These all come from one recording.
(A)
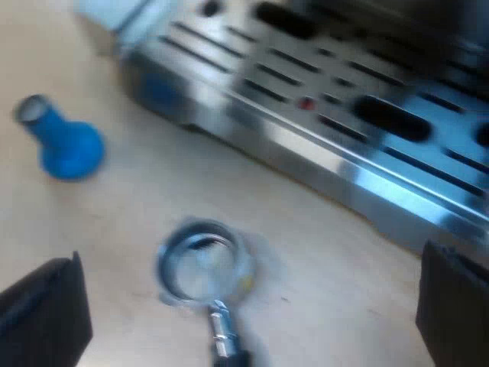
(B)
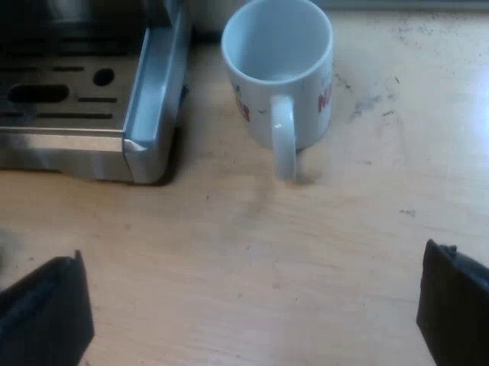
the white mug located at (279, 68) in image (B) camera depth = 41 cm.
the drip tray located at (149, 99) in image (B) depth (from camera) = 38 cm.
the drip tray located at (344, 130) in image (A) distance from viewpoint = 30 cm.
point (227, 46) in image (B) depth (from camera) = 35 cm.
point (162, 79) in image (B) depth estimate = 39 cm.
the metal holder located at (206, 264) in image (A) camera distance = 34 cm.
